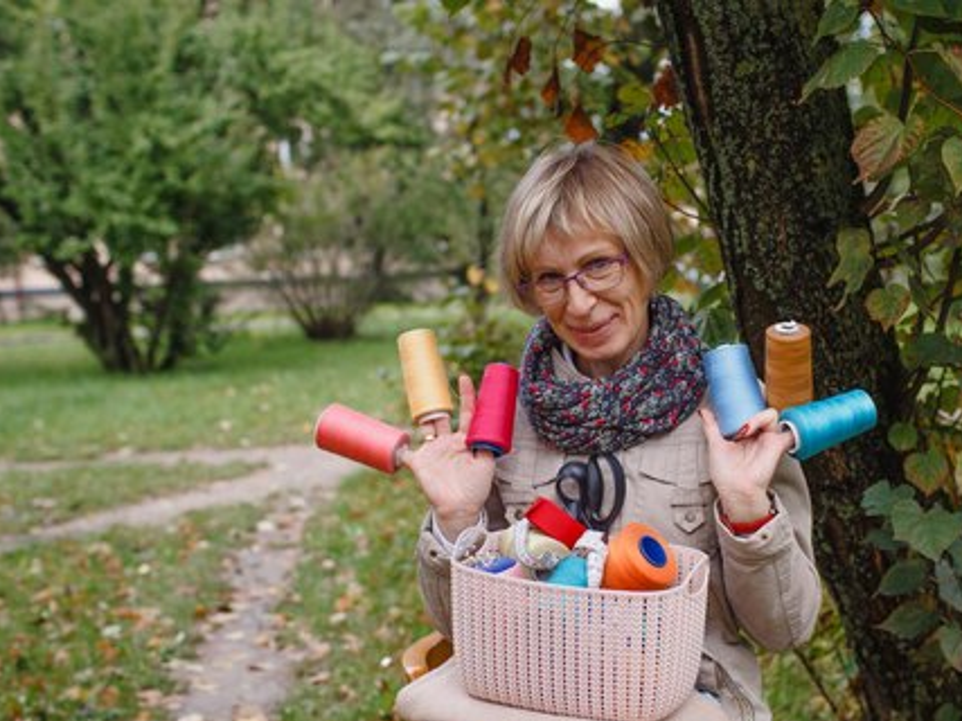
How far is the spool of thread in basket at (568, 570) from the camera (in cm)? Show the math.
Endpoints: (543, 577), (588, 577)
Actual size ≈ 6.5 cm
Size in pixels = 588 − 543 = 45 px
Focal length ≈ 1260 px
Distance from the camera = focal length × actual size / size in pixels = 1260 × 6.5 / 45 = 182.0 cm
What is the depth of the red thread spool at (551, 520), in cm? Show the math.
Endpoints: (529, 506), (578, 540)
Actual size ≈ 9.1 cm
Size in pixels = √((578 − 529)² + (540 − 506)²) = 60 px
Distance from the camera = focal length × actual size / size in pixels = 1260 × 9.1 / 60 = 191.1 cm
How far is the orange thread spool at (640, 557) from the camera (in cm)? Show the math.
Endpoints: (603, 564), (677, 564)
Actual size ≈ 10.6 cm
Size in pixels = 677 − 603 = 74 px
Distance from the camera = focal length × actual size / size in pixels = 1260 × 10.6 / 74 = 180.5 cm
